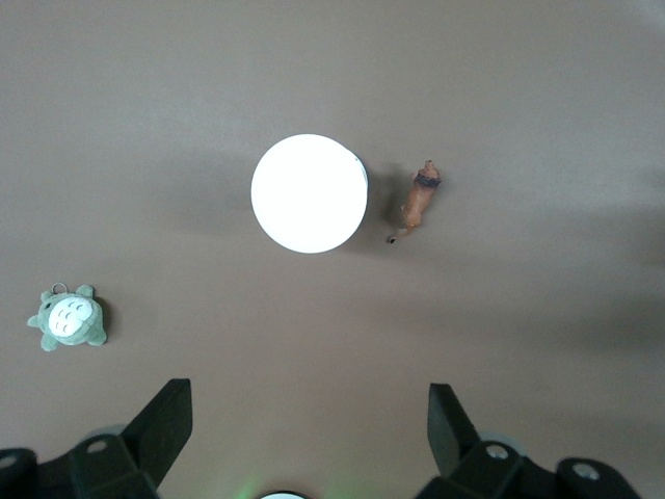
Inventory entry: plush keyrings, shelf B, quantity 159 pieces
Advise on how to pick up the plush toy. Close the gripper gently around its soft body, keeping clear of the metal ring.
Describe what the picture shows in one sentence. A robot gripper faces a plain greyish surface with a bright white round object, a small brown figurine and a pale green plush toy with a ring on it.
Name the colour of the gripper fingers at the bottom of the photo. Black
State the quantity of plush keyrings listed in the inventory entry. 159 pieces
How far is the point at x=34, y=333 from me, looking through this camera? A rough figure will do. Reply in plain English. The point at x=34, y=333 lies at roughly 67 cm from the camera.
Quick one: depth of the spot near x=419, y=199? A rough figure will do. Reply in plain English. The depth of the spot near x=419, y=199 is 56 cm.
